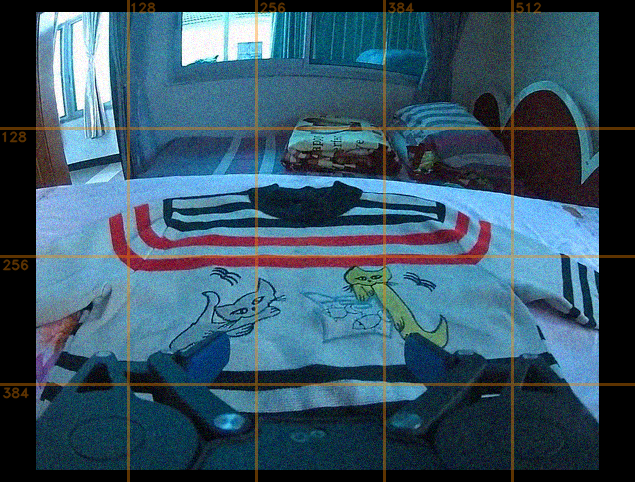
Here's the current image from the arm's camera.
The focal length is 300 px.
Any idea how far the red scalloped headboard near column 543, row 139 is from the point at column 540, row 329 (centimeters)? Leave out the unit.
138.2
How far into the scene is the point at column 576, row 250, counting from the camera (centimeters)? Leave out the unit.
36.5
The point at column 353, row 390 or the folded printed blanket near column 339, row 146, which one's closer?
point at column 353, row 390
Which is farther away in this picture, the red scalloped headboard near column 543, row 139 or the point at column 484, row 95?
point at column 484, row 95
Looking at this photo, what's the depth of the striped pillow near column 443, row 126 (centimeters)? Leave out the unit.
125.9
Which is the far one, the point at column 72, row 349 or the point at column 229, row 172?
point at column 229, row 172
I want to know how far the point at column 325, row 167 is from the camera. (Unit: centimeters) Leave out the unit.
121.9
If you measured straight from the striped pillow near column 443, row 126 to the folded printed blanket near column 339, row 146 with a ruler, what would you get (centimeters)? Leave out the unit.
53.4
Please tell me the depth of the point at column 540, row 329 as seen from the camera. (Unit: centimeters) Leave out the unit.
22.8
